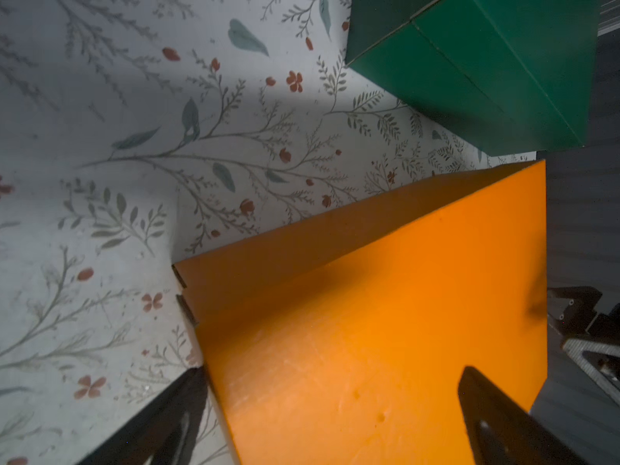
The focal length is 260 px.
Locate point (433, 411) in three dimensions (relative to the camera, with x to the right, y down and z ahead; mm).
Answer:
(75, 101, 152)

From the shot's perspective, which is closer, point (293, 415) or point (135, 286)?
point (293, 415)

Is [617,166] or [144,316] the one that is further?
[617,166]

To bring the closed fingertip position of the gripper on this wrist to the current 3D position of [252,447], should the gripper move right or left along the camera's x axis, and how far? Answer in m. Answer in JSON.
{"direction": "left", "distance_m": 0.027}

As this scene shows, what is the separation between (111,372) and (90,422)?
2.8 centimetres

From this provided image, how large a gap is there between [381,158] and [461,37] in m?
0.122

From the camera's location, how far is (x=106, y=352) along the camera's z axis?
0.171 meters

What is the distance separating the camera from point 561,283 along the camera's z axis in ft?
1.871

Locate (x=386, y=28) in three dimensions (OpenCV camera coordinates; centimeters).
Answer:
(6.3, -15.5, 20.6)

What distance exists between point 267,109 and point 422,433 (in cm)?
23.6

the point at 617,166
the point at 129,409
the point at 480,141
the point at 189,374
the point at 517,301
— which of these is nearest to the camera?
the point at 189,374

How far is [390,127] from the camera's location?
0.294m

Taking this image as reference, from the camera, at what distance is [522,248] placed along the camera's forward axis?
0.225m

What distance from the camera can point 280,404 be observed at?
9.9 centimetres

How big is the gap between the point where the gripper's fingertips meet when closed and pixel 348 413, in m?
0.035

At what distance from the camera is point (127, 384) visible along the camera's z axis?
178 millimetres

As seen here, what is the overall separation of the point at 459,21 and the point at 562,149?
0.307 meters

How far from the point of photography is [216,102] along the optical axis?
19.5 centimetres

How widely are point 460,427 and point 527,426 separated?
143 millimetres

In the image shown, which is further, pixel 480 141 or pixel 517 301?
pixel 480 141

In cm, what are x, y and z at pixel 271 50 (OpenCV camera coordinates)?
(-3.1, -13.8, 21.4)

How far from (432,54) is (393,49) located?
3.3cm

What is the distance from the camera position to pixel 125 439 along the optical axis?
67 millimetres

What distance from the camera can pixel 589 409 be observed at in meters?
0.537

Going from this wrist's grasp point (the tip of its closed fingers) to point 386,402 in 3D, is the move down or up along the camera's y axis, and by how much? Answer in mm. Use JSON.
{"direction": "down", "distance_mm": 30}

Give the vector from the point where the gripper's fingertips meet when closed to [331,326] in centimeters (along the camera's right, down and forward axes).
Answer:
(0.2, -1.2, 1.6)

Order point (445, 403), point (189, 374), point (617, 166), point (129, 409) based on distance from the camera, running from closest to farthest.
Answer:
point (189, 374) < point (445, 403) < point (129, 409) < point (617, 166)
